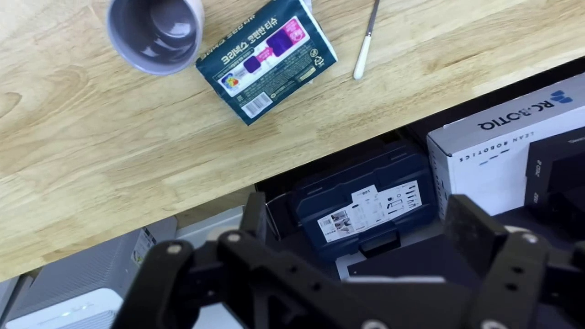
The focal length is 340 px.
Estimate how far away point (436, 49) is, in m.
0.492
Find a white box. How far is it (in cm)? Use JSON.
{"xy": [478, 146], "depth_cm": 77.2}
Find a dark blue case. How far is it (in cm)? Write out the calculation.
Pixel: (396, 166)
Edge pixels: (303, 228), (431, 174)
Span in the image = √((431 - 303)² + (228 - 174)²) = 139 px
True span ≈ 37.7 cm
Distance = focal length · true span / span in the image = 340 · 37.7 / 139 = 92.2 cm
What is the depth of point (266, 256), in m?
0.100
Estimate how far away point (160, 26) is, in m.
0.415
